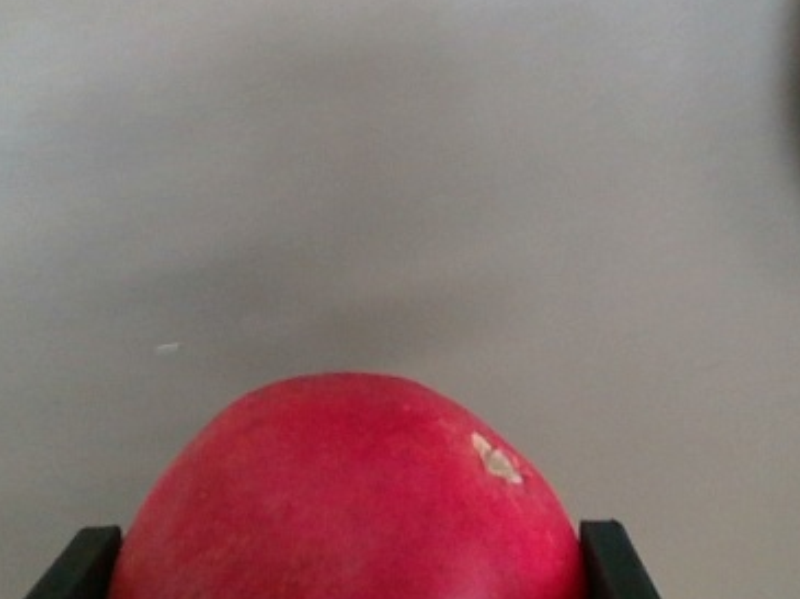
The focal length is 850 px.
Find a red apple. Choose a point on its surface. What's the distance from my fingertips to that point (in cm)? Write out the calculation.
Where the fingertips would meet: at (352, 545), depth: about 16.4 cm
Red apple: at (347, 582), depth: about 11.6 cm
Forward = object depth - fingertip depth = 11.6 - 16.4 = -4.8 cm
Right of the fingertips: about 0.2 cm
Down from the fingertips: about -1.2 cm
Total distance = sqrt(forward^2 + right^2 + down^2) = sqrt((-4.8)^2 + 0.2^2 + (-1.2)^2) = 5.0 cm
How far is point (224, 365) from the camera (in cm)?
38.0
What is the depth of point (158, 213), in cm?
36.1
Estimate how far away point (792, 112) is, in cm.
32.9
